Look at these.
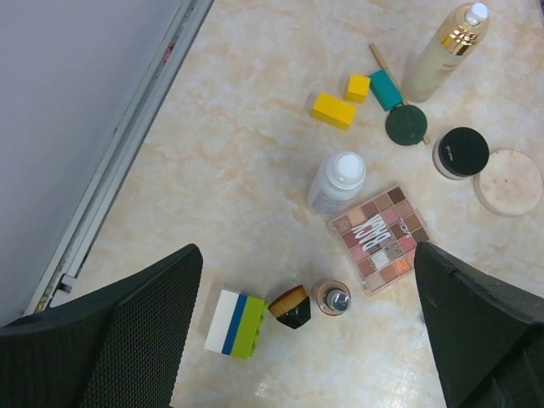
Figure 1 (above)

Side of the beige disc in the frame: right.
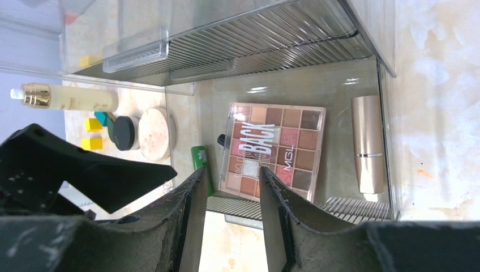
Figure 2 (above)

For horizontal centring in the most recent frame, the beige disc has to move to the right.
